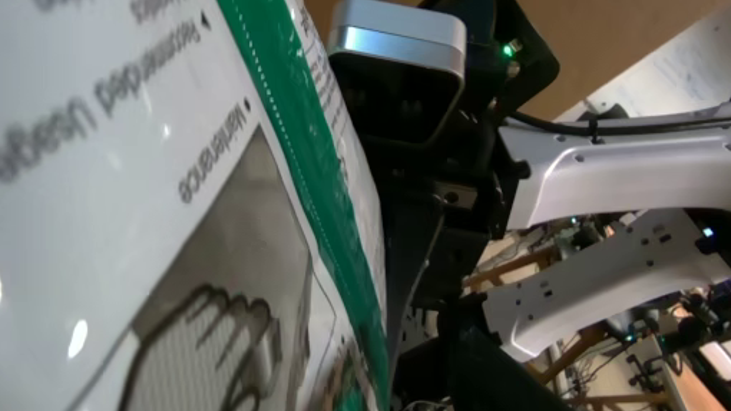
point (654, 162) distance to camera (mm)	299
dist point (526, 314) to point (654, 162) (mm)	194
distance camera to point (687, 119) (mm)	327
